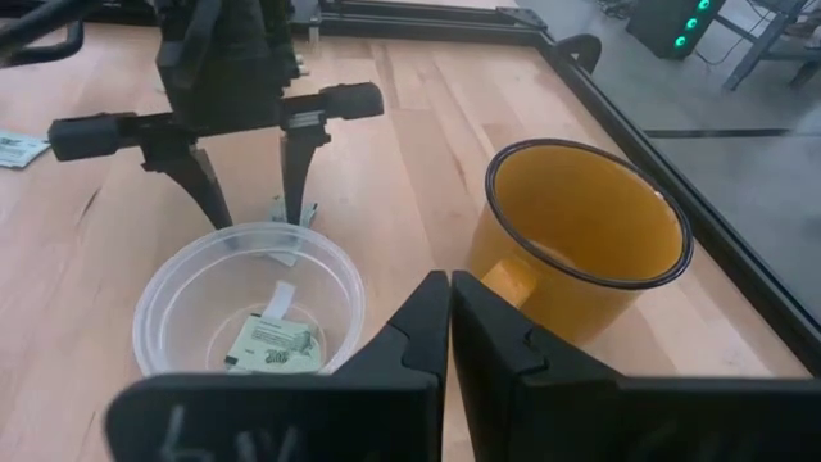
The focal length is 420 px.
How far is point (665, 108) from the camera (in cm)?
255.9
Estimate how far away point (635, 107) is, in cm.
251.8
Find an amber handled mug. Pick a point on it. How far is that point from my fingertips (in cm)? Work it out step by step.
Where the fingertips would meet: pixel (449, 301), depth ~ 10.9 cm
Amber handled mug: pixel (583, 236), depth ~ 28.6 cm
Ahead = object depth - fingertip depth = 28.6 - 10.9 = 17.7 cm
Right of the fingertips ~ 10.9 cm
Down from the fingertips ~ -1.4 cm
Distance = sqrt(ahead**2 + right**2 + down**2) = sqrt(17.7**2 + 10.9**2 + (-1.4)**2) = 20.8 cm
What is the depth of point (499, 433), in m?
0.070
